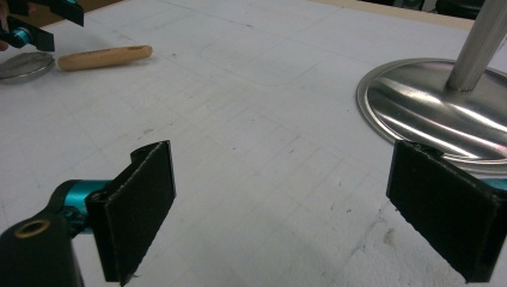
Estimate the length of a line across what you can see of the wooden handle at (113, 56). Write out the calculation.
True span ≈ 12.1 cm
Opposite edges: (57, 64), (151, 52)
Apparent span = sqrt((151 - 57)^2 + (64 - 52)^2) = 95 px
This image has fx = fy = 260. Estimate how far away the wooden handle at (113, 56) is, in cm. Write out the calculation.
Depth = focal length * true span / apparent span = 260 * 12.1 / 95 = 33.1 cm
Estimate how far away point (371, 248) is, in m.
0.143
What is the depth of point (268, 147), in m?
0.204
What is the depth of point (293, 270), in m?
0.139
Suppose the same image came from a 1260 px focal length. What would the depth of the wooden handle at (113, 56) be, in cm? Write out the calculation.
Depth = focal length * true span / apparent span = 1260 * 12.1 / 95 = 160.5 cm
